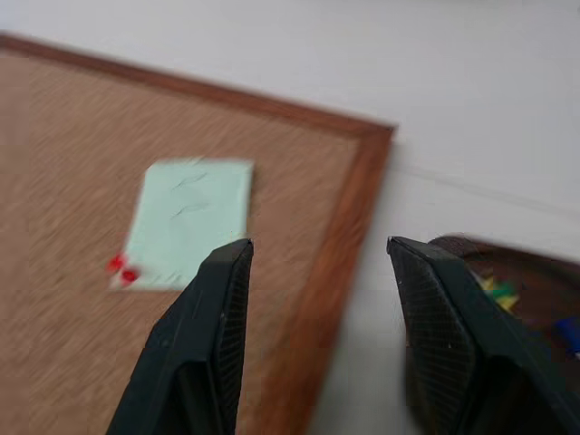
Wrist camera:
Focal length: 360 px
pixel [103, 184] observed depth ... 18cm
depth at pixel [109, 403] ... 12cm
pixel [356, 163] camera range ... 19cm
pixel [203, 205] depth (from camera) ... 17cm
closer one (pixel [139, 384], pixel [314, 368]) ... Pixel [139, 384]
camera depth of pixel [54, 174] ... 18cm
